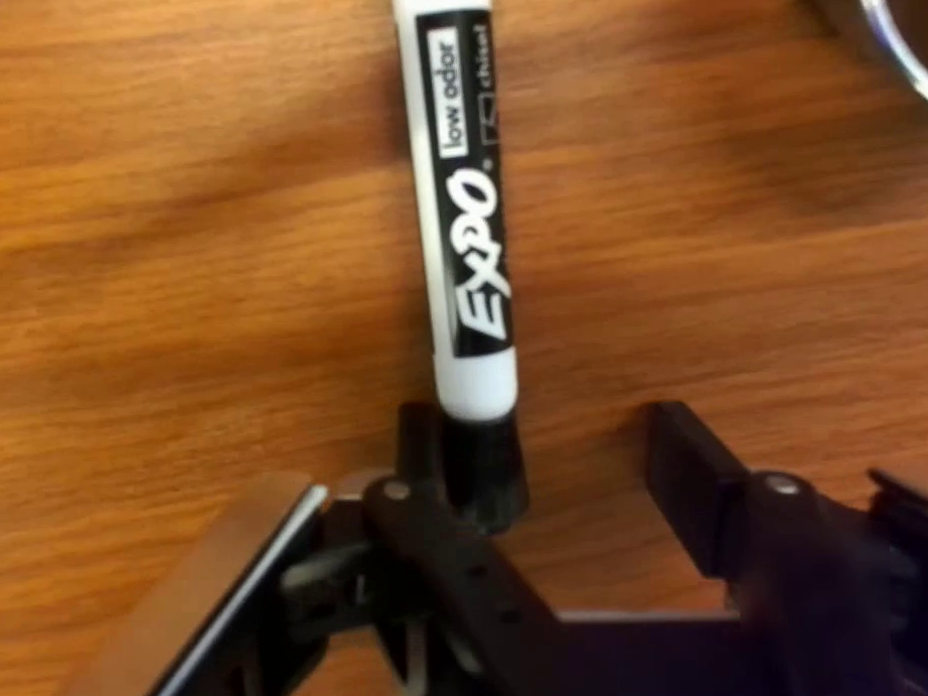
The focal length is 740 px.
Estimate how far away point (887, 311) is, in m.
0.159
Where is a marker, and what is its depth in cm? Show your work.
Position in the image: (488, 386)
Opposite edges: (424, 267), (506, 261)
Size in the image = √((506 - 424)² + (267 - 261)²) = 82 px
Actual size ≈ 1.6 cm
Depth = focal length × actual size / size in the image = 740 × 1.6 / 82 = 14.4 cm
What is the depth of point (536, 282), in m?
0.156
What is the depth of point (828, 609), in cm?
8.6
